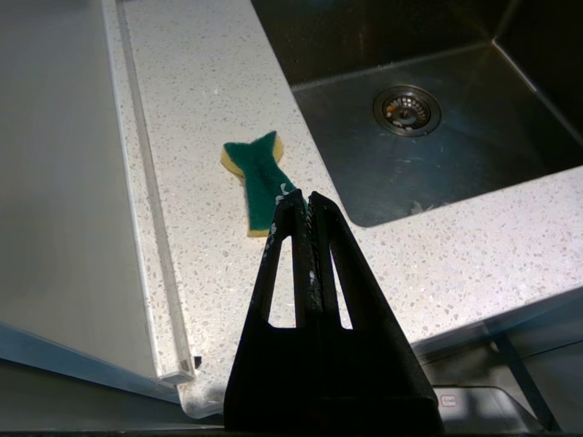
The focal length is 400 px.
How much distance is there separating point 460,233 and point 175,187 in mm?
253

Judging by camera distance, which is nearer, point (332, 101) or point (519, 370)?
point (332, 101)

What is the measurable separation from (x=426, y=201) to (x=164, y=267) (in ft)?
1.455

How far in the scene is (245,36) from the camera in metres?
0.451

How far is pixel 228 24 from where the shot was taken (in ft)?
1.517

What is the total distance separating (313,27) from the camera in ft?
2.088

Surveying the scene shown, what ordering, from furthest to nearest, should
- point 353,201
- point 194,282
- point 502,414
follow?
1. point 502,414
2. point 353,201
3. point 194,282

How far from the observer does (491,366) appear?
1024 mm

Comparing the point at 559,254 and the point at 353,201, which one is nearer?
the point at 559,254

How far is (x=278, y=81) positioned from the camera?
0.417 meters

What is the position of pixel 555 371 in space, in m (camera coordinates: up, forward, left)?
(-0.340, 0.893, -0.582)

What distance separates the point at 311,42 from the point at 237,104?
0.320 m

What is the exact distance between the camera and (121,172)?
12.67 inches

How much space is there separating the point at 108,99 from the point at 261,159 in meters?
0.150

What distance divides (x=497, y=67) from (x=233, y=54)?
1.818 feet

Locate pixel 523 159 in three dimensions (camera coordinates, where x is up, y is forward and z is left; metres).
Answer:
(0.096, 0.661, -0.376)

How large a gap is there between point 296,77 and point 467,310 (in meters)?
0.520

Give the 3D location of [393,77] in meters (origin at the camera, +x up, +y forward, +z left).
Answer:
(0.261, 0.744, -0.187)

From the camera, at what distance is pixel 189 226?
33.8 centimetres

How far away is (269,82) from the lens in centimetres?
41.7

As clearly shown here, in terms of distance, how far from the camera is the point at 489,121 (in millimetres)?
694

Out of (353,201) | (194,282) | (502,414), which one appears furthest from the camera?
(502,414)

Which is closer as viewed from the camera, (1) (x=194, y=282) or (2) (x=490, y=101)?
(1) (x=194, y=282)
